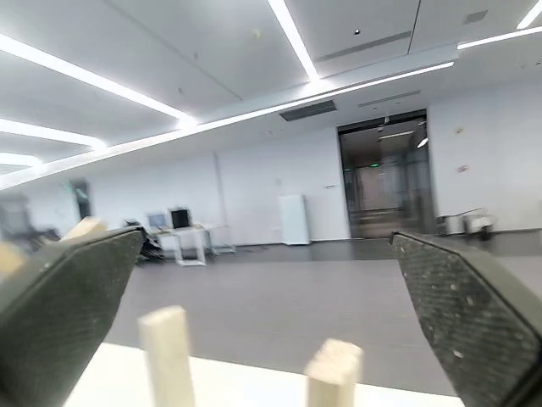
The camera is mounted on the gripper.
[request] Is the spot at (444, 333) nearer than 0.04 meters to the camera or not? Return a boolean.
[reply] false
[request] Could you estimate how far the spot at (107, 253) is from the camera? Answer in a sentence.
[reply] The spot at (107, 253) appears at a camera distance of 0.073 meters.
[request] Quick one: depth of the spot at (53, 368)? Answer in a sentence.
[reply] The estimated depth of the spot at (53, 368) from the camera is 0.055 meters.
[request] What's the depth to the spot at (17, 279)? Answer in a sentence.
[reply] From the look of it, the spot at (17, 279) is 0.051 meters from the camera.
[request] Need depth of the spot at (69, 333) from the camera. Answer in a sentence.
[reply] The spot at (69, 333) has a depth from the camera of 0.059 meters.
[request] How far off is the spot at (501, 376) from whoever took this picture? Answer in a sentence.
[reply] The z-distance from the camera to the spot at (501, 376) is 0.050 meters.
